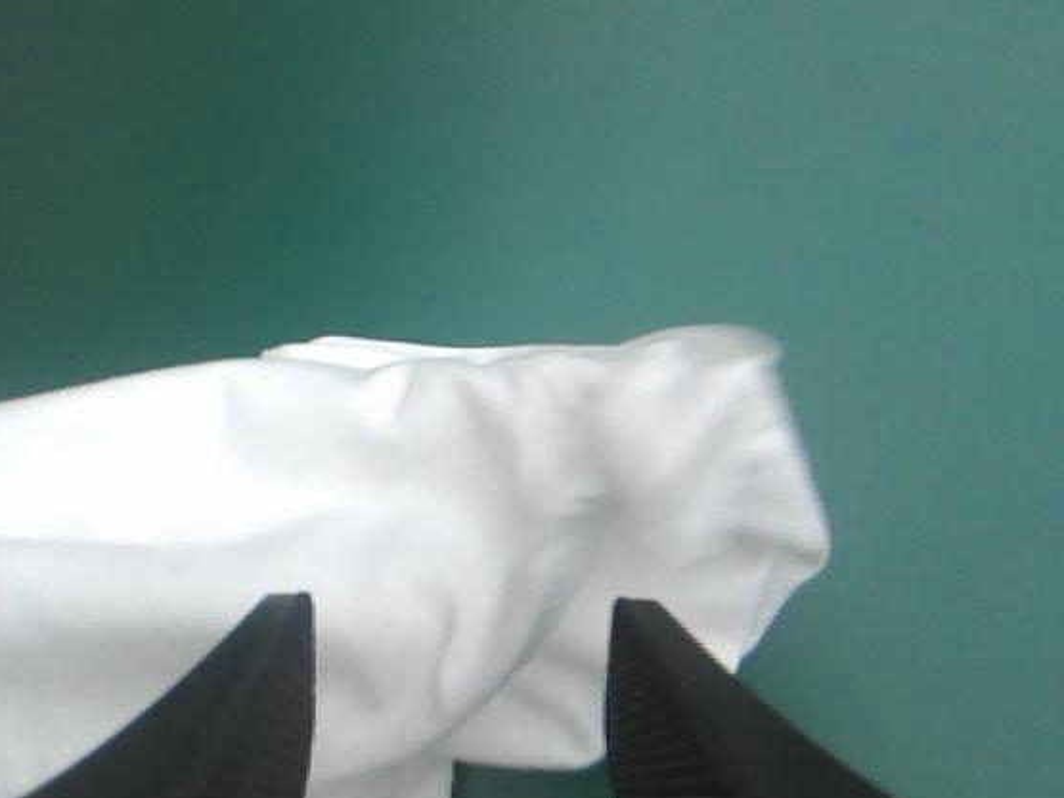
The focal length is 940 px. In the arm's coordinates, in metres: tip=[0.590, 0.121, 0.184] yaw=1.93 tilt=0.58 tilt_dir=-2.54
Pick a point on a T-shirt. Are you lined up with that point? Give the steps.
T-shirt: at (412, 479)
Going straight down, the gripper lands at: (505, 643)
Error right in the image ≈ -0.019 m
Error up in the image ≈ 0.032 m
Image right, in the arm's axes = (cos(yaw), sin(yaw)) = (cos(1.93), sin(1.93)) = (-0.352, 0.936)
Image up, in the arm's axes = (-sin(yaw), cos(yaw)) = (-0.936, -0.352)
Move = error right × image right + error up × image up = -0.019 × (-0.352, 0.936) + 0.032 × (-0.936, -0.352) = (-0.023, -0.029) m
New position = tip + move = (0.590, 0.121) + (-0.023, -0.029) = (0.567, 0.092) m
Length of the move = √((-0.023)² + (-0.029)²) = 0.037 m
Lined up (within 0.02 m)? 0.037 ≥ 0.02, so no
